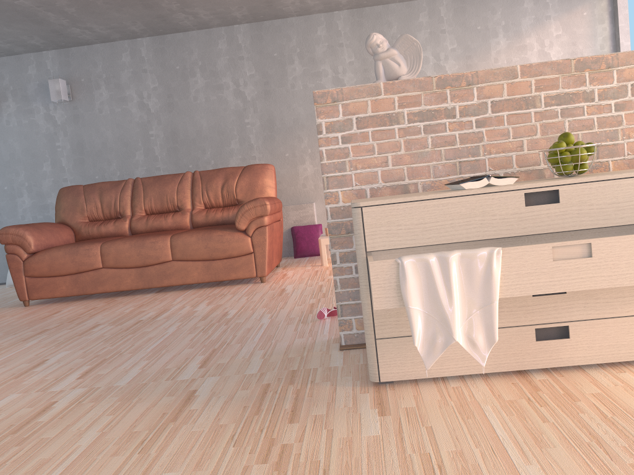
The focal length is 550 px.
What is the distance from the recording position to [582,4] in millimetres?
5508

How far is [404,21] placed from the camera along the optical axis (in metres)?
5.63

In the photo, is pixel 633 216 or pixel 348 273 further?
pixel 348 273

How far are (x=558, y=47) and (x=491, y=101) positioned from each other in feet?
13.5

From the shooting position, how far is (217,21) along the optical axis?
18.2 feet

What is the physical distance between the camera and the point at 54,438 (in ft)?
5.54

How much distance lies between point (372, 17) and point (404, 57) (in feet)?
12.4

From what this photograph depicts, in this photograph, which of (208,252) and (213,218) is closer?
(208,252)

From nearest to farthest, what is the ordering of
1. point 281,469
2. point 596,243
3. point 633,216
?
point 281,469 → point 596,243 → point 633,216

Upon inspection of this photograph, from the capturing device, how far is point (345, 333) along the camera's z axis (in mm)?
2256

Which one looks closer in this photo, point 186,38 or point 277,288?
point 277,288

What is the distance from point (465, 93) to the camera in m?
2.13

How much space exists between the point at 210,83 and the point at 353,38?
1582 mm

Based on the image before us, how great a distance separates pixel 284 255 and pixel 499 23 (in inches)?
127

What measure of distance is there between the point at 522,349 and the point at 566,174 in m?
0.63

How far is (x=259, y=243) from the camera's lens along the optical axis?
4180 mm

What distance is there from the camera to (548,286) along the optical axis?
153 centimetres

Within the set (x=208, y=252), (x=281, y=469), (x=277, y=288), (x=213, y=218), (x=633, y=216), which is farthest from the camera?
(x=213, y=218)

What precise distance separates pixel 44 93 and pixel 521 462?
6.18m

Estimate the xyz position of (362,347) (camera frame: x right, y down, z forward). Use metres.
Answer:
(0.19, 0.45, 2.25)

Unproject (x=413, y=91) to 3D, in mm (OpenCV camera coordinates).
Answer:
(377, -573, 2147)

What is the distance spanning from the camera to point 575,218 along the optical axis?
1.71 meters

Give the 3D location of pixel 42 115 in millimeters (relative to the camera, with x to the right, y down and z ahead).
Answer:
(-2988, -1331, 5975)
